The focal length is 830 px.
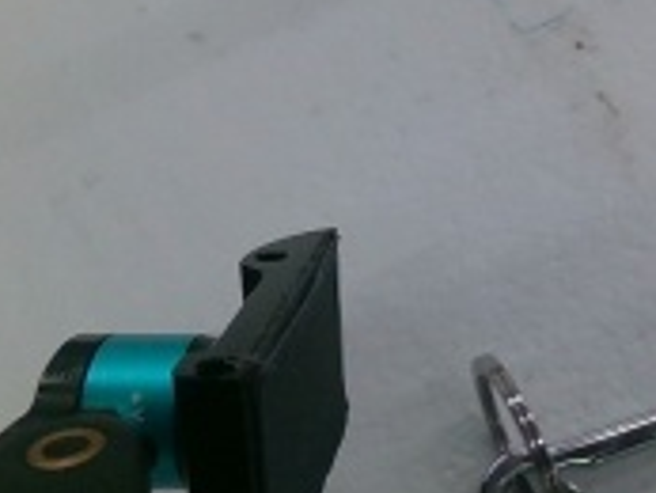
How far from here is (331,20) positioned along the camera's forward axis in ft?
0.617

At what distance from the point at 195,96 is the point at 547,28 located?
7.9cm

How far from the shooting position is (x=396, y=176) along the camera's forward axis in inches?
6.63

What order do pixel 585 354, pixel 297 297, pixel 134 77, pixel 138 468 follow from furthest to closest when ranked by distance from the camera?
pixel 134 77
pixel 585 354
pixel 297 297
pixel 138 468

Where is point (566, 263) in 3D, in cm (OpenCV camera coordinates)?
(4.6, 0.3, 15.3)

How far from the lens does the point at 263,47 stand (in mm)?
189

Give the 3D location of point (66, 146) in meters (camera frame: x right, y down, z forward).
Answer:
(-0.055, -0.022, 0.190)

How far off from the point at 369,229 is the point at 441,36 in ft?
0.159

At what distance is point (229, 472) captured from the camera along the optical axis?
7.5cm

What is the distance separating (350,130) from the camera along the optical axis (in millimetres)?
175

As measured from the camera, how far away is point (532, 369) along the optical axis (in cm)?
14.6

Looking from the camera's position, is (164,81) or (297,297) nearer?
(297,297)

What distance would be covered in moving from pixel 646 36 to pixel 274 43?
0.269 ft

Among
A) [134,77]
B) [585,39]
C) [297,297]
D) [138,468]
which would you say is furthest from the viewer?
[134,77]

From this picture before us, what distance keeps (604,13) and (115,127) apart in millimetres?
110

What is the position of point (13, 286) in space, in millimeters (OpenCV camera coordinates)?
(-62, 8, 178)

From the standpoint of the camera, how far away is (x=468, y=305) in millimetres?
154

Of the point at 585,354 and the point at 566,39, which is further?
the point at 566,39

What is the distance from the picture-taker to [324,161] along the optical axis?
6.85 inches

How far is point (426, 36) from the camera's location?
18.1 cm

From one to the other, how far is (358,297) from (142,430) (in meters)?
0.085

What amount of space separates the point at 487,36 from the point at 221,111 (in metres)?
0.060

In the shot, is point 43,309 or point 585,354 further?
point 43,309
